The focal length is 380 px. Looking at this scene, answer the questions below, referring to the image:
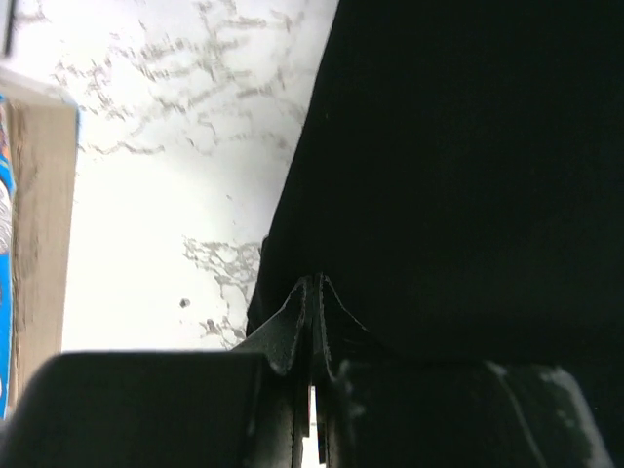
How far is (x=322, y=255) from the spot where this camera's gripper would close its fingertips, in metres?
0.028

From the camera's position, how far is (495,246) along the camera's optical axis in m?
0.154

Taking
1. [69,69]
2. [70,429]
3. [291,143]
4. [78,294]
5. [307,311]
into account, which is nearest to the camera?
[70,429]

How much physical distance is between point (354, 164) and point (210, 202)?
75mm

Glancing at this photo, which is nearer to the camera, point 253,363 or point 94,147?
point 253,363

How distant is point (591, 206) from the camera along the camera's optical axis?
140 mm

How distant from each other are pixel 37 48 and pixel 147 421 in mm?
252

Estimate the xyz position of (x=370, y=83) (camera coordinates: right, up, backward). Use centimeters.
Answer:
(2.1, 6.0, -15.0)

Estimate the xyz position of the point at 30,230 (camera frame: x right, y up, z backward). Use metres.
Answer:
(-0.159, 0.003, -0.209)

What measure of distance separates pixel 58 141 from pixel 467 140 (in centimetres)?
20.5

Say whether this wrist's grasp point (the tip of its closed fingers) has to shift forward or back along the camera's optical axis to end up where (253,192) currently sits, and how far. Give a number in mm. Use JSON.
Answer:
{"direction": "forward", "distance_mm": 29}

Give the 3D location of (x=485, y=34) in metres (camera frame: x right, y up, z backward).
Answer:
(0.060, 0.071, -0.134)

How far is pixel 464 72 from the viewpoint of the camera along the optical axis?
140 millimetres

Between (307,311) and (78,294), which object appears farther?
(78,294)

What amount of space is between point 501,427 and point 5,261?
0.260m

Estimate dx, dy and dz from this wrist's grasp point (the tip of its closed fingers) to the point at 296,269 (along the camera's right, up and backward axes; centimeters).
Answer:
(-0.8, 0.3, -3.0)

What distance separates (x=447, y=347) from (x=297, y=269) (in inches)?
2.96

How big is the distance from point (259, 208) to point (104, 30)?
0.392ft

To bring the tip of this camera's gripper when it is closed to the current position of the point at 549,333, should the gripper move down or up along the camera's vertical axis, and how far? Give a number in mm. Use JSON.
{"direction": "down", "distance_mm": 22}

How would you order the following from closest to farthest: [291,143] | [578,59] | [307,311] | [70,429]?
[70,429] → [307,311] → [578,59] → [291,143]

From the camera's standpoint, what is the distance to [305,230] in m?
0.174

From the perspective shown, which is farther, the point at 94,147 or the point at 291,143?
the point at 94,147

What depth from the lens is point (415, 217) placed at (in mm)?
160

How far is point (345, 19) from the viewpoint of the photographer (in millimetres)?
147

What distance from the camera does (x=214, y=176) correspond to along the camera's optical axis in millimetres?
184

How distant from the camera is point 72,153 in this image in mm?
210

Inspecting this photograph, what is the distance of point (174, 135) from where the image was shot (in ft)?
0.612
